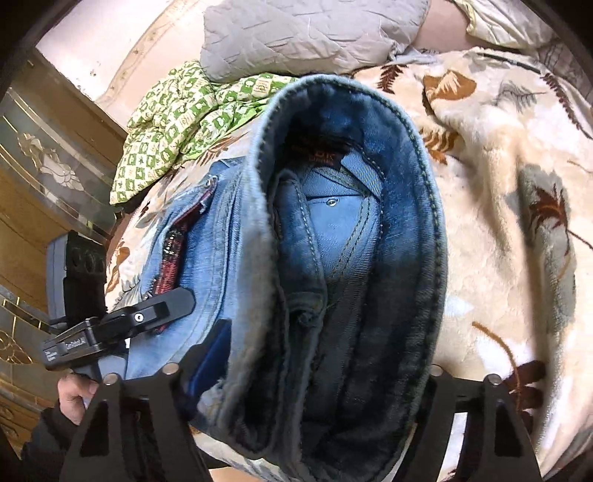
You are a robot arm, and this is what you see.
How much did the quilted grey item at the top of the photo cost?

The photo can't show its price.

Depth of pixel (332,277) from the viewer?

Approximately 131 millimeters

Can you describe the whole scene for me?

A piece of blue denim clothing is held up close to the camera above a bed covered with a cream, leaf-patterned blanket. Black gripper parts show at the bottom, and a hand is visible at the lower left by another black device. Behind are a green and white patterned cloth, a grey quilted item and a brown panel with decorative glass-like sections.

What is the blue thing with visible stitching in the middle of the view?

A folded denim garment, likely jeans.

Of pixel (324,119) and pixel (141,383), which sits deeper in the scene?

Pixel (324,119)

